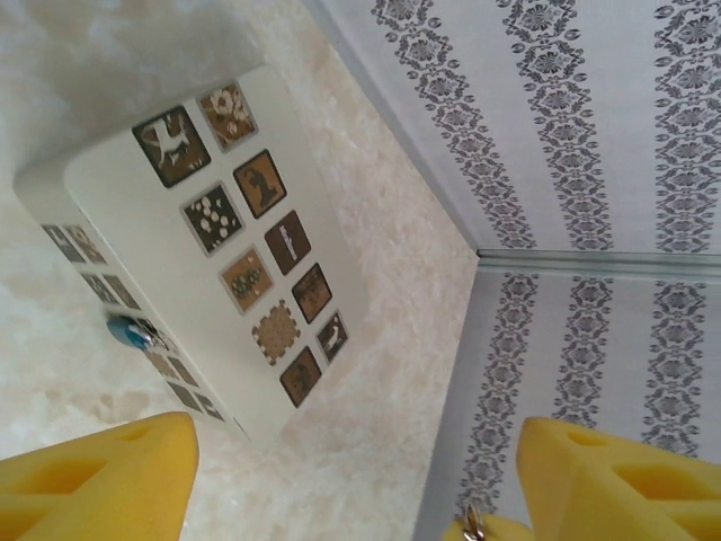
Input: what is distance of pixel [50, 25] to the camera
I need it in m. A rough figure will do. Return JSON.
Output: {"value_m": 0.28}
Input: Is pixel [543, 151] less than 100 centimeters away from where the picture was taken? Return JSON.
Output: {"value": true}
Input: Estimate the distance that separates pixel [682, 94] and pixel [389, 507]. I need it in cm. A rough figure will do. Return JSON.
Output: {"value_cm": 66}
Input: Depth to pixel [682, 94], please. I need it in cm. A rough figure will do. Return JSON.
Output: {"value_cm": 49}
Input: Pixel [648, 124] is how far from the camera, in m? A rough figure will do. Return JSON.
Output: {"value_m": 0.54}
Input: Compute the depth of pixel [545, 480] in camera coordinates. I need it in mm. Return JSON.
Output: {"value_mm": 82}
